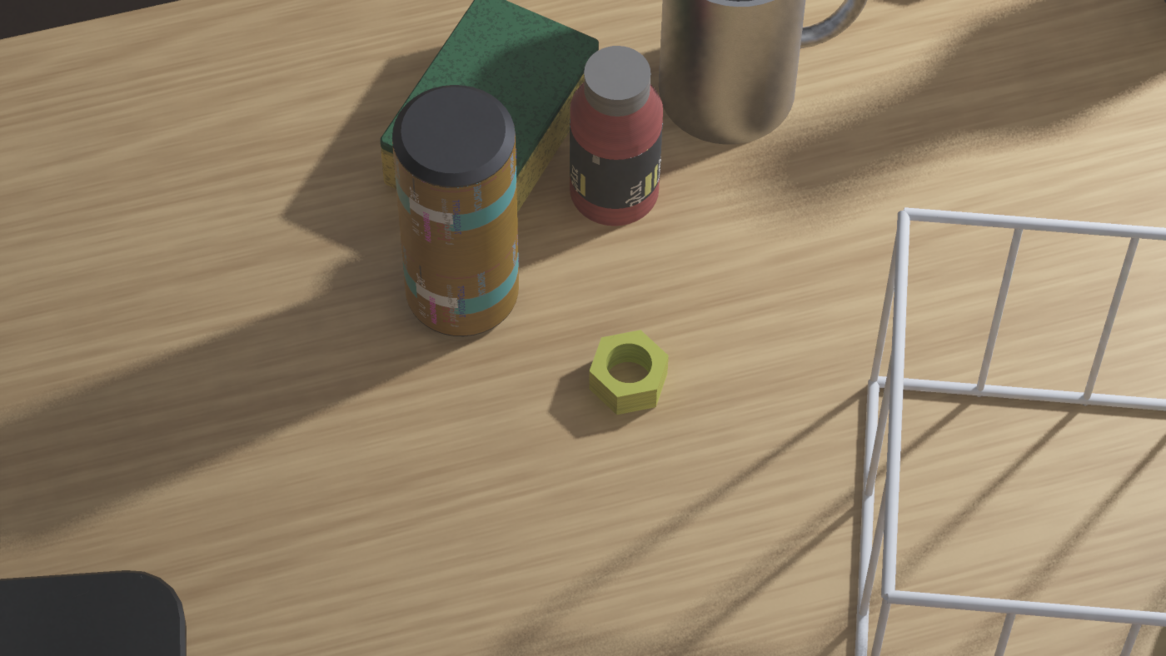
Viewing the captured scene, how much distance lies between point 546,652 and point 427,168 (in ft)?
0.715

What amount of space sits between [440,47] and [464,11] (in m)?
0.025

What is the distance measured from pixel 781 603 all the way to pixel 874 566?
0.066m

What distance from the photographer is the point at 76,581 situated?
131.4cm

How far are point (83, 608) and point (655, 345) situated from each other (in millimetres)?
283

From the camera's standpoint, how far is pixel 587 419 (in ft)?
4.491

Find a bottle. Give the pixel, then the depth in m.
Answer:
(615, 138), 1.363 m

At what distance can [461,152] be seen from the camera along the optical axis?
4.206 feet

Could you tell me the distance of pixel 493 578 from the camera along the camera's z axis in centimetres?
132.8

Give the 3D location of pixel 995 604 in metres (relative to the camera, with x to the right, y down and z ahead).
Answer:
(0.160, 0.107, 1.159)

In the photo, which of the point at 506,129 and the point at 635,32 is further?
the point at 635,32

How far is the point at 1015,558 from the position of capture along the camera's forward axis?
1.334 meters

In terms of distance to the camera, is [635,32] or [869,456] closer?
[869,456]

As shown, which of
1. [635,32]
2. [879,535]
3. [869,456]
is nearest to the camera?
[879,535]

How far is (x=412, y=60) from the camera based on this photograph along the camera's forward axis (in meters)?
1.471

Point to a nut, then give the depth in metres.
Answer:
(634, 353), 1.377 metres

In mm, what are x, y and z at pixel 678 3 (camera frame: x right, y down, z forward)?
(44, -149, 1373)

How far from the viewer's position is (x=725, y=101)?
141.6 centimetres

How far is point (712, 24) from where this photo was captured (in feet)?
4.485
